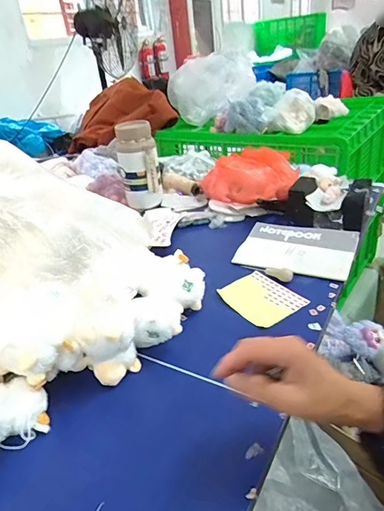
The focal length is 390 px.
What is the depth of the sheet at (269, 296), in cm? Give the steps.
Endpoints: (216, 290), (309, 302)
True span ≈ 15.0 cm
Span in the image = √((309 - 216)² + (302 - 290)²) = 94 px
Depth = focal length · true span / span in the image = 390 · 15.0 / 94 = 62.2 cm
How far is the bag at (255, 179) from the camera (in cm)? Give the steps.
Endpoints: (199, 187), (298, 171)
True span ≈ 23.6 cm
Span in the image = √((298 - 199)² + (187 - 171)²) = 100 px
Depth = focal length · true span / span in the image = 390 · 23.6 / 100 = 92.0 cm
